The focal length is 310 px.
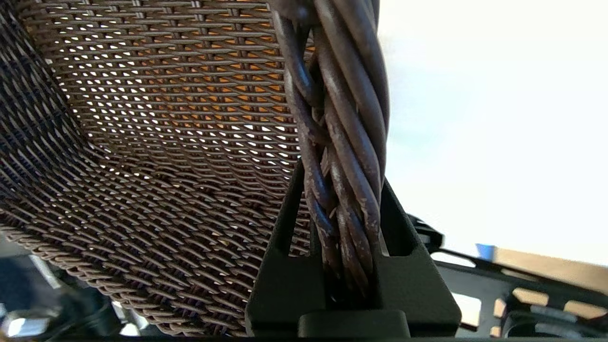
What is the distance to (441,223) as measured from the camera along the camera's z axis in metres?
0.367

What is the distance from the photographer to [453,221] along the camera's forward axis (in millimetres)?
361
